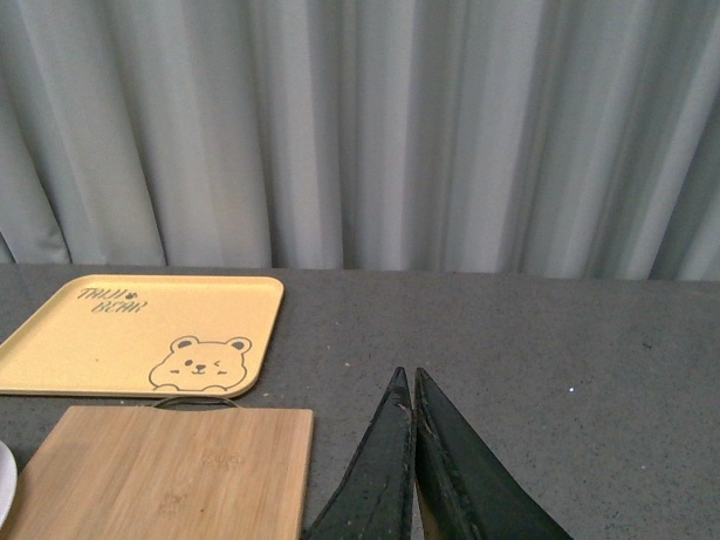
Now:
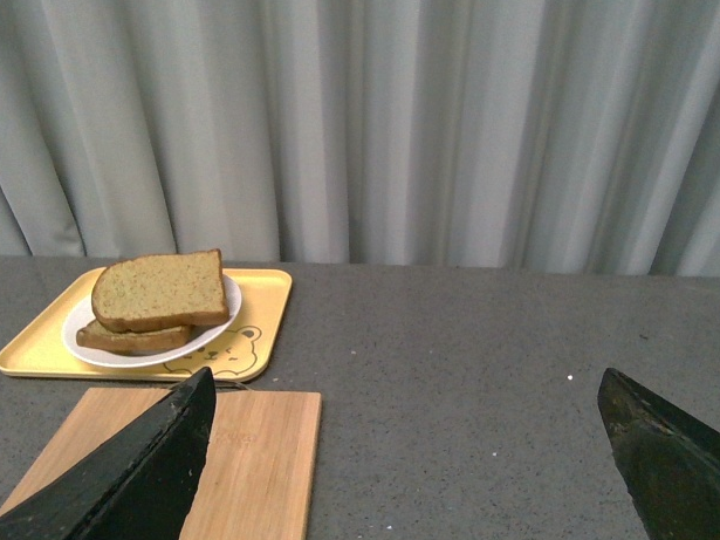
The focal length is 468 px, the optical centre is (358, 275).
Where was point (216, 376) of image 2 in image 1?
[203, 392]
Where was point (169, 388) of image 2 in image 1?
[153, 405]
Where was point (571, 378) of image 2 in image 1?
[573, 391]
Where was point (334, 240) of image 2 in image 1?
[327, 246]
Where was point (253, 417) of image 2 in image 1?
[241, 437]
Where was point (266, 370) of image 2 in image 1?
[256, 385]
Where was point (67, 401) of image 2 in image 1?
[47, 420]
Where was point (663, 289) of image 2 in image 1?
[665, 295]
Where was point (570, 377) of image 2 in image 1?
[572, 390]
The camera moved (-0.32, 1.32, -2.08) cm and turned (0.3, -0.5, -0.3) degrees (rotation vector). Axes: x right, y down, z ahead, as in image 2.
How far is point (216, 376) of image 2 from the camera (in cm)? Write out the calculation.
Match in image 1: (203, 392)
Lens distortion: small
With the camera's turn undone = (203, 392) rotated by (-0.3, 0.5, 0.3) degrees = (207, 393)
Disparity in y = 393 - 376 = 17 px
Pixels from centre = 393 - 275 = 118 px
Depth = (focal length * move down - pixels from centre * move ahead) / disparity = (468 * 1.32 - 118 * (-2.08)) / 17 = (617.76 - (-245.44)) / 17 = 863.2 / 17 = 50.8 cm
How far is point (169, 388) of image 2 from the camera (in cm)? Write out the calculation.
Match in image 1: (153, 405)
Lens distortion: small
With the camera's turn undone = (153, 405) rotated by (-0.3, 0.5, 0.3) degrees = (157, 406)
Disparity in y = 406 - 388 = 18 px
Pixels from centre = 406 - 275 = 131 px
Depth = (focal length * move down - pixels from centre * move ahead) / disparity = (468 * 1.32 - 131 * (-2.08)) / 18 = (617.76 - (-272.48)) / 18 = 890.24 / 18 = 49.5 cm
